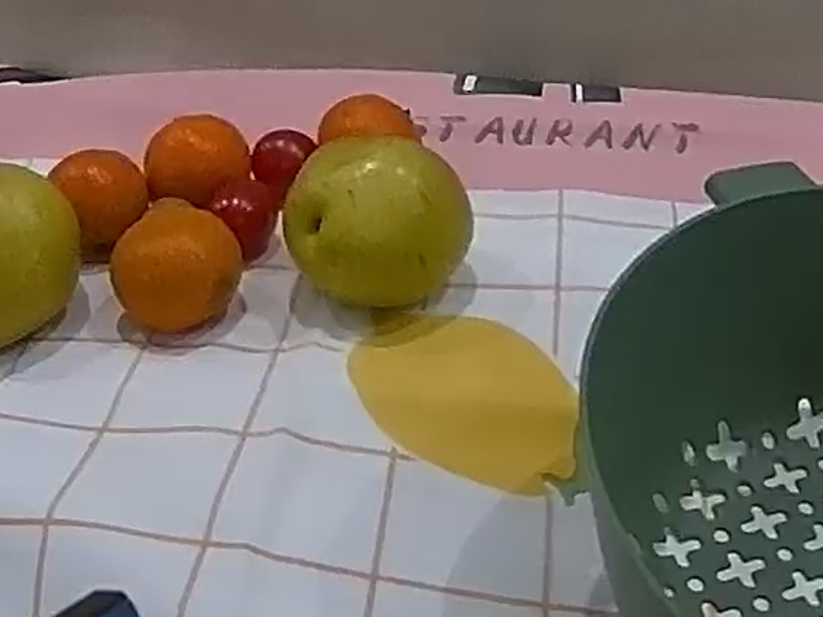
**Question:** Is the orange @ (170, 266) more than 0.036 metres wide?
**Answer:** yes

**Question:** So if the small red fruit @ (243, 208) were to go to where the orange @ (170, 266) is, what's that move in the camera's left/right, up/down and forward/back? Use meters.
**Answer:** left: 0.016, then down: 0.025, then back: 0.041

